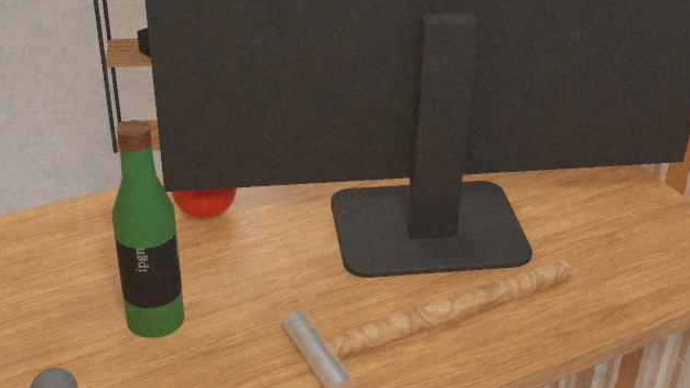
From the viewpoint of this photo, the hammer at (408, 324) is 98 cm away.
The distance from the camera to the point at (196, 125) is 103 cm.
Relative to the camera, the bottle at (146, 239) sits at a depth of 92 cm.
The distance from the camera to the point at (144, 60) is 277 cm.
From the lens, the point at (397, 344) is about 99 cm away.
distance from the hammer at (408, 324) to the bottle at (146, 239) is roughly 28 cm
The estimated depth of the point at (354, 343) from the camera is 96 cm.
